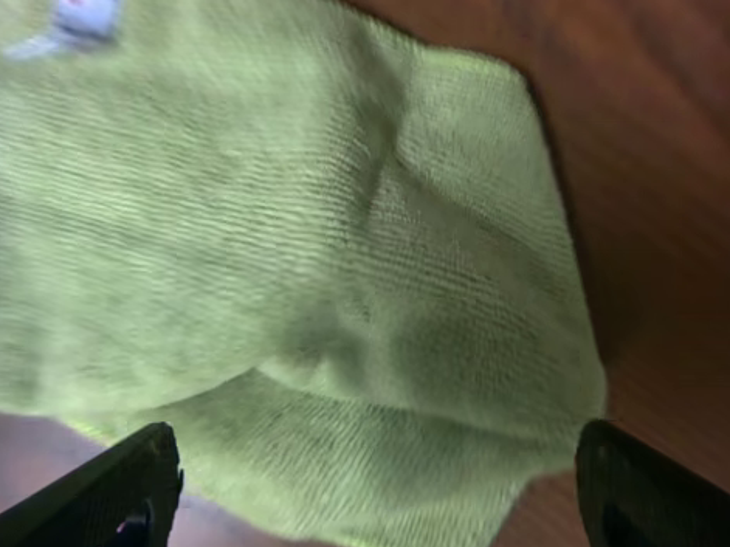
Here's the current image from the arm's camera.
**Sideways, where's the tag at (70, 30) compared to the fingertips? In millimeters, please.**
93mm left

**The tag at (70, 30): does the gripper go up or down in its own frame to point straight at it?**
up

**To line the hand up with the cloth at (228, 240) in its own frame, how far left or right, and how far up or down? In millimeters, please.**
40mm left; 22mm up

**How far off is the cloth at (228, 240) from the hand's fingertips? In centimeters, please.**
7.6cm

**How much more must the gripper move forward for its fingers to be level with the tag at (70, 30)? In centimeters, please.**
9.9cm

